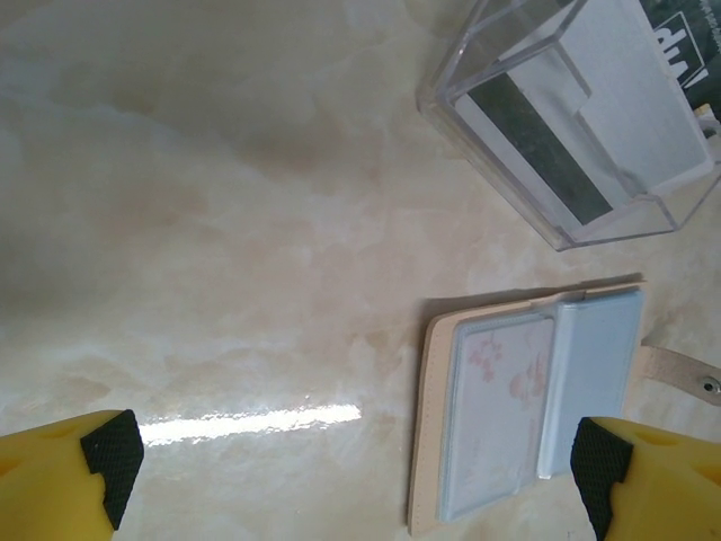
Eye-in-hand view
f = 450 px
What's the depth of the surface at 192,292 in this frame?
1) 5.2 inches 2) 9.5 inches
1
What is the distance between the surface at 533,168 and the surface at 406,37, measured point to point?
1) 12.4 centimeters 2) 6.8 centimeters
2
